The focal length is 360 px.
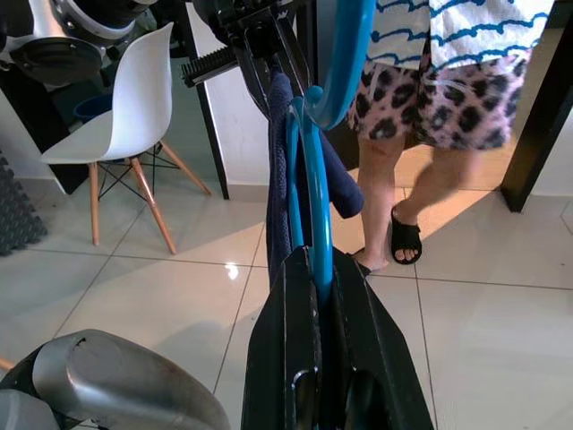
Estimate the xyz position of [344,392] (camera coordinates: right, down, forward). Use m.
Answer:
(0.010, 0.033, 0.065)

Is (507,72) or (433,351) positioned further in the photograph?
(433,351)

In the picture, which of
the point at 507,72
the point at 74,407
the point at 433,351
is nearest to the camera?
the point at 74,407

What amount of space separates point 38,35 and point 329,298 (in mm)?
323

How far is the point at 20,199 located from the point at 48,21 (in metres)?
1.356

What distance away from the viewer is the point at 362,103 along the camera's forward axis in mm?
846

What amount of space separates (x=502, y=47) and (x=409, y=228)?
0.627 m

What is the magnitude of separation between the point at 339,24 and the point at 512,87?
2.667 feet

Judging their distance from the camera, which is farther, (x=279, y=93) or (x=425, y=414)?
(x=279, y=93)

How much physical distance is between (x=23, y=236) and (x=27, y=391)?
136.2 centimetres

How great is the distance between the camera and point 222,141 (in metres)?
1.323

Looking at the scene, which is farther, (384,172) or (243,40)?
(384,172)

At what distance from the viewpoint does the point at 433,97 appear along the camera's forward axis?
75.4 cm

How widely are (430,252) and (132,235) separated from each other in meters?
1.079

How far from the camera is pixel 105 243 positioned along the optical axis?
1347 mm

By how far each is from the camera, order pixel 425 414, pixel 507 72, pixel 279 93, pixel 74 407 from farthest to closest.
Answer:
1. pixel 507 72
2. pixel 74 407
3. pixel 279 93
4. pixel 425 414

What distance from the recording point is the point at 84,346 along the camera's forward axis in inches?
12.62

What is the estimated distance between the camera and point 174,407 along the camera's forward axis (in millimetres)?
375

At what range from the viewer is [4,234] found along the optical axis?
1347 millimetres

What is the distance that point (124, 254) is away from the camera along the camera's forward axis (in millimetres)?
1297

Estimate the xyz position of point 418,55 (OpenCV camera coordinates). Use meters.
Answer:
(0.265, -0.312, 0.724)

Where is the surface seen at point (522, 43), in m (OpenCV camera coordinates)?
(0.445, -0.315, 0.680)

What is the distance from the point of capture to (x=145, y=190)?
113.6cm
